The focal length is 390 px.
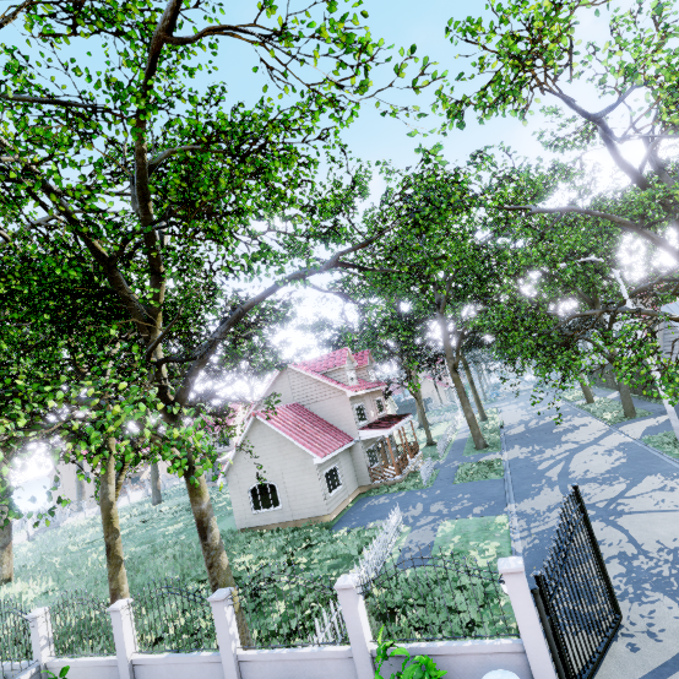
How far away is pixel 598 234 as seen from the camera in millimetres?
14951

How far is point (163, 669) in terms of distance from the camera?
9.78 m

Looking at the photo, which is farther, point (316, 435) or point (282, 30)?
point (316, 435)

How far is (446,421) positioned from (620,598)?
44.1 m

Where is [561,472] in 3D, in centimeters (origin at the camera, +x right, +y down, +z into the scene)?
(1106, 661, 1940)

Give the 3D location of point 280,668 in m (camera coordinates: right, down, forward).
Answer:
(-1.29, 7.19, 8.65)

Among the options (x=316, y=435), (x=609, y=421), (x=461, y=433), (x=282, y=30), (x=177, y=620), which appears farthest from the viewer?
(x=461, y=433)

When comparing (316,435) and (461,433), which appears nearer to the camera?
(316,435)

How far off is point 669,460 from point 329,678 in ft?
57.2

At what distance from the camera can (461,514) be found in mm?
17206

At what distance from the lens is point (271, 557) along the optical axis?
17.1m

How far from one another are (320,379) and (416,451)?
1047 cm

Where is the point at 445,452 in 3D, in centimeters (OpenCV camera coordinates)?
(850, 907, 3135)

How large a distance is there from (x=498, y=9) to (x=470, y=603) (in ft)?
45.8

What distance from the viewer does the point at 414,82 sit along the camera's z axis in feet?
25.0

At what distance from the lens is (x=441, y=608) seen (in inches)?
419

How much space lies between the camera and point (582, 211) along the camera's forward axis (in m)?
12.8

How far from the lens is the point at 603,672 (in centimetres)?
740

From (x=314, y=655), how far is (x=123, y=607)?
5.44 m

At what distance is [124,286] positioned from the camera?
428 inches

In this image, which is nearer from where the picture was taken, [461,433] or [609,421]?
[609,421]

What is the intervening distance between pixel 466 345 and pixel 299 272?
3476 cm

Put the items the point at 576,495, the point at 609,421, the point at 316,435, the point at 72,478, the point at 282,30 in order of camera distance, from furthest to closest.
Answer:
1. the point at 72,478
2. the point at 609,421
3. the point at 316,435
4. the point at 576,495
5. the point at 282,30
